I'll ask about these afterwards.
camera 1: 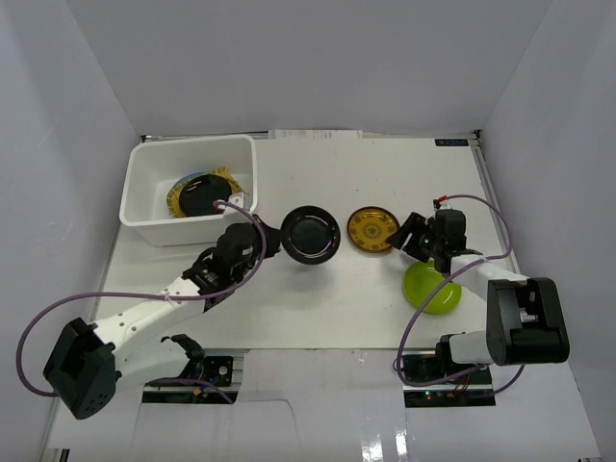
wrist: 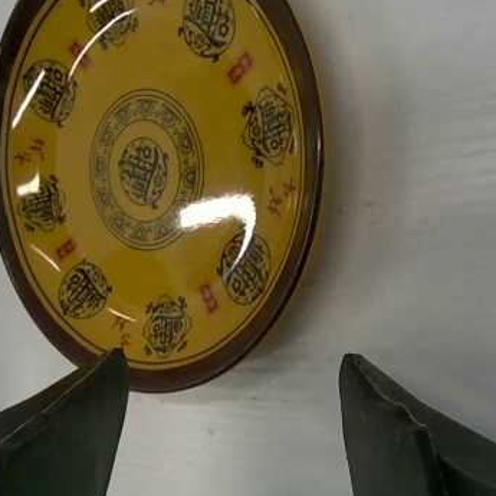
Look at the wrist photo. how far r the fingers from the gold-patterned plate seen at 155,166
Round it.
approximately 8 centimeters
